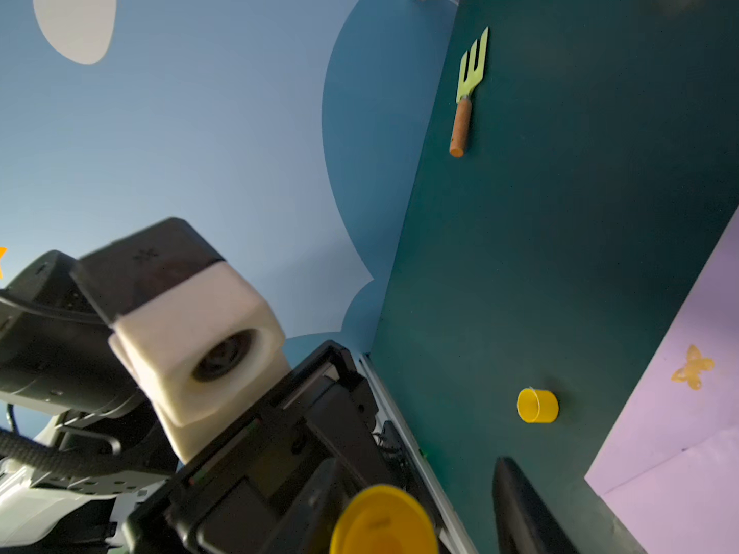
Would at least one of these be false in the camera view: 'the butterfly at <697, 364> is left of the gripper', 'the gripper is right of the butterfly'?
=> Yes.
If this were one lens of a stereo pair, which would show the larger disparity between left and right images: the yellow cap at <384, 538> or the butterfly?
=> The yellow cap.
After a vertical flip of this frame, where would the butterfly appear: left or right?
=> Right.
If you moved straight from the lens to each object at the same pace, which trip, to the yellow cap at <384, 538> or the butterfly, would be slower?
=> The butterfly.
